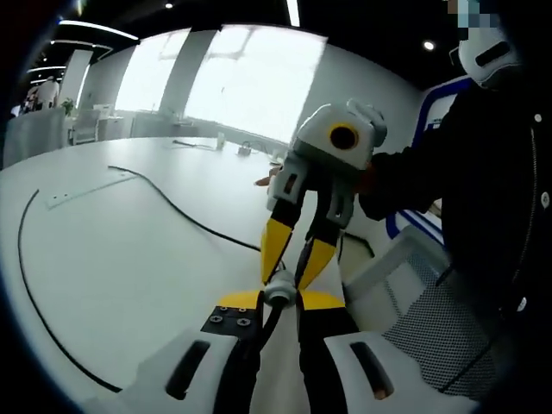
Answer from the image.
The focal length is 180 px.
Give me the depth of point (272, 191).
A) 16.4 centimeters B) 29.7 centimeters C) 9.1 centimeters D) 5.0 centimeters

A) 16.4 centimeters

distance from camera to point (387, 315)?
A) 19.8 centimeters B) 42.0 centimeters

A) 19.8 centimeters

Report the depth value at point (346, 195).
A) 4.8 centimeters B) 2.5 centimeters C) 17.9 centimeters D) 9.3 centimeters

C) 17.9 centimeters

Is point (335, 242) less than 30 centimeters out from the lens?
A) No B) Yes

B) Yes

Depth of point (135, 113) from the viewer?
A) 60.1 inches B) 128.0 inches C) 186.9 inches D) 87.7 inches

D) 87.7 inches

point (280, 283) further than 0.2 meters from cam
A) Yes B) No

B) No

